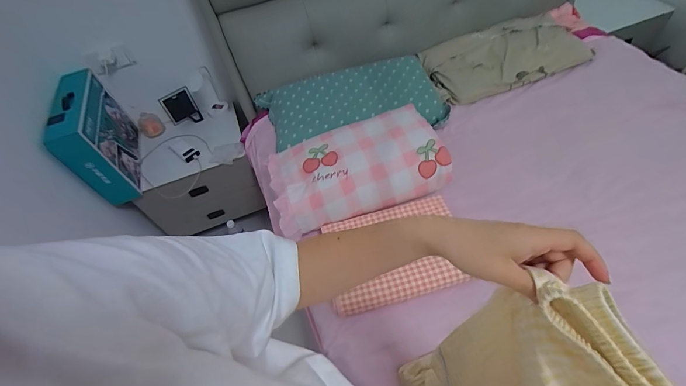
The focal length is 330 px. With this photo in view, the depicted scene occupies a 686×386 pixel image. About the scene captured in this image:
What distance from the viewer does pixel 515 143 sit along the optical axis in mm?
1070

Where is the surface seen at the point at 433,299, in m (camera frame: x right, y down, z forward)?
(0.216, 0.252, 0.777)

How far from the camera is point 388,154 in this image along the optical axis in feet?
3.016

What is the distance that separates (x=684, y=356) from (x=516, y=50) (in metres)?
1.067

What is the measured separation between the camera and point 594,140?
1.034m

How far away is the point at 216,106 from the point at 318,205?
32.54 inches

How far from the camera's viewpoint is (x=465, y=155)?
1.091 m

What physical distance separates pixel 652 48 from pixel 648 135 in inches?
44.08

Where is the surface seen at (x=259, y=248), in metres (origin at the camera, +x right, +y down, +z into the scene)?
(-0.092, 0.062, 0.360)

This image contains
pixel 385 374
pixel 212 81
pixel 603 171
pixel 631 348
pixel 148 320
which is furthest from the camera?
pixel 212 81

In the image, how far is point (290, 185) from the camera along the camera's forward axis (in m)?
0.919

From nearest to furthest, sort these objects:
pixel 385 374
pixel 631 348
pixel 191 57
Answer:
1. pixel 631 348
2. pixel 385 374
3. pixel 191 57

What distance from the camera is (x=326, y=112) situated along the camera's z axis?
1138 millimetres

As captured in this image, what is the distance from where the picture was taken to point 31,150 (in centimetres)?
99.8

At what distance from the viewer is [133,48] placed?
110.0cm

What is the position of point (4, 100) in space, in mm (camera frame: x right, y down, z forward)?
(-962, -263, 927)

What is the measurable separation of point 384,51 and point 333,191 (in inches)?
32.70

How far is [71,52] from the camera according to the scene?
3.524ft

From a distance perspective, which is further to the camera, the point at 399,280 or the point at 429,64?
the point at 429,64

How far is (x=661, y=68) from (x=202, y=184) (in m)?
1.844

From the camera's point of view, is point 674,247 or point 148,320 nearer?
point 148,320

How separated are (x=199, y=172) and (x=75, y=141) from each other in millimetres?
389

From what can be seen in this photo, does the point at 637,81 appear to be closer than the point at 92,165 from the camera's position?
No
